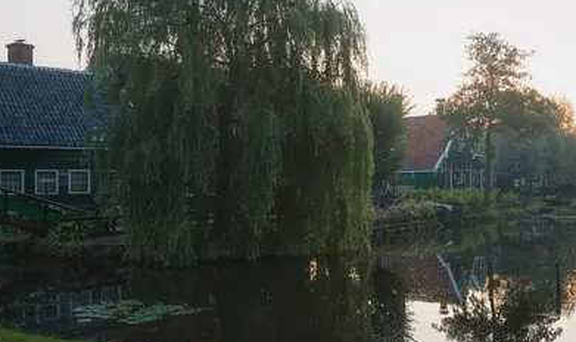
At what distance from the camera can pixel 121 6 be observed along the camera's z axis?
19.0m

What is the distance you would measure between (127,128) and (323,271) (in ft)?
23.6

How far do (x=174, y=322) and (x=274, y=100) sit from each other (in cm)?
783

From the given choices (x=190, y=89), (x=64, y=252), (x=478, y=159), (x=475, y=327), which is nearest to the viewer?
(x=475, y=327)

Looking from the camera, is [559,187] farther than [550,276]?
Yes

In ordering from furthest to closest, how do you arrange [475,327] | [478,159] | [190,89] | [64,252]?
[478,159] → [64,252] → [190,89] → [475,327]

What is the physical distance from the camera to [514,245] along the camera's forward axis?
2819 centimetres

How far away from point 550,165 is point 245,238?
162 ft

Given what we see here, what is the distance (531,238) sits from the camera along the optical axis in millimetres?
31028

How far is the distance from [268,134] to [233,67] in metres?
2.84

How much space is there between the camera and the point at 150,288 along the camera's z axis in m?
18.5

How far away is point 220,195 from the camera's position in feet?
67.7

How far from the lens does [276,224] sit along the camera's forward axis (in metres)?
20.9

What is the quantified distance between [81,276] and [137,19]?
7538mm

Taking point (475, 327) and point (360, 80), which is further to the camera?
point (360, 80)

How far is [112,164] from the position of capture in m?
19.5

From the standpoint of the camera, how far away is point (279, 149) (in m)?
18.9

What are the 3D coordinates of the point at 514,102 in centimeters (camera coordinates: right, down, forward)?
(1554, -470, 4709)

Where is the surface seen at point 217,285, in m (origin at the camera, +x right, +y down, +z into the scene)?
(-1.89, 3.07, 18.96)

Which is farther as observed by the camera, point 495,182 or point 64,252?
point 495,182

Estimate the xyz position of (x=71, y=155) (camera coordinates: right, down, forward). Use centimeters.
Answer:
(-896, -64, 2979)

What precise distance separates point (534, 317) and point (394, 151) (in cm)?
1972

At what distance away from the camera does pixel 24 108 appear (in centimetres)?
2951
